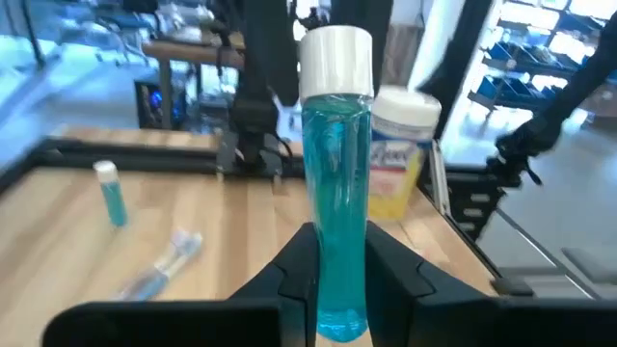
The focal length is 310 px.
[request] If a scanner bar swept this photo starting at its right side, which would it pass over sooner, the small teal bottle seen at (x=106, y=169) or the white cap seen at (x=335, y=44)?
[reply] the white cap
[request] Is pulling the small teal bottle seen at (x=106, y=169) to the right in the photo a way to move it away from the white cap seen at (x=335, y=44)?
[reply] no
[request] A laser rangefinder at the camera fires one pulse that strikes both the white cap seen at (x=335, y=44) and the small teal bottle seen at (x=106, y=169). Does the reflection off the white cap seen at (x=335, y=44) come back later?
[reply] no
